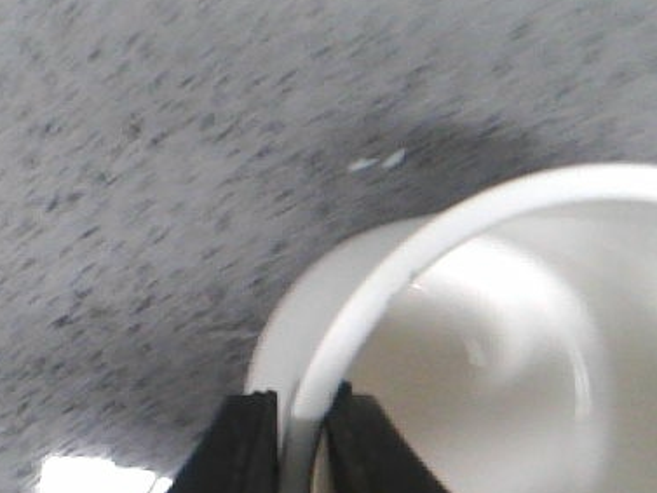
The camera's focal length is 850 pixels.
What's the depth of pixel (558,93) in this frame?
Answer:
about 212mm
Looking at this photo, what's the depth of pixel (408,256)?
Answer:
about 114mm
How much distance separates the camera from pixel (556,413)?
Answer:
about 194mm
distance from camera to pixel (398,39)?
Answer:
about 212mm
At what distance from the camera does pixel (173,363) appear?
Answer:
about 205mm
